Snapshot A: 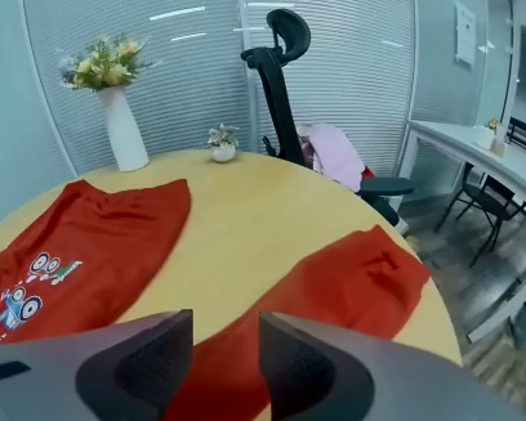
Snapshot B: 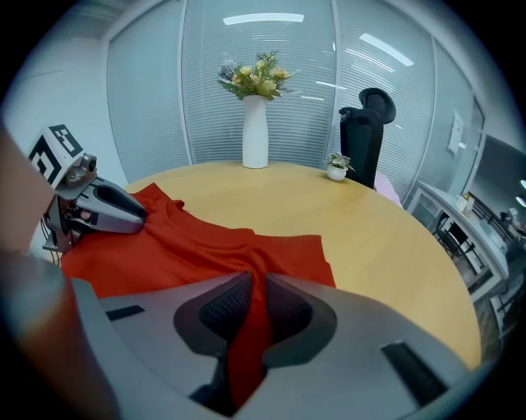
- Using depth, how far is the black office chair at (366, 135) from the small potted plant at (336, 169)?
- 26.8cm
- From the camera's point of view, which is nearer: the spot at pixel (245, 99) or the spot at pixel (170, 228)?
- the spot at pixel (170, 228)
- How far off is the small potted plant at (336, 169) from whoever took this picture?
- 32.5cm
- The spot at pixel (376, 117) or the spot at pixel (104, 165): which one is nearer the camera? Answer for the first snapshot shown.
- the spot at pixel (104, 165)
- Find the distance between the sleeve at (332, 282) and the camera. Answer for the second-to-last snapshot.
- 16.5cm
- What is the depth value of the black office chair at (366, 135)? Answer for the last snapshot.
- 35.8cm
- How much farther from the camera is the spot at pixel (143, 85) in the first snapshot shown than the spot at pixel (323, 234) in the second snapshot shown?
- 56.7cm
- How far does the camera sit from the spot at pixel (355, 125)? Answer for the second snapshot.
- 42.4cm
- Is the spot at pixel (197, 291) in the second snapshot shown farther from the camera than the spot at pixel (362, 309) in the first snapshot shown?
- no
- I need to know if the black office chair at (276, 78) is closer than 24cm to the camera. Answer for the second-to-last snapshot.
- no
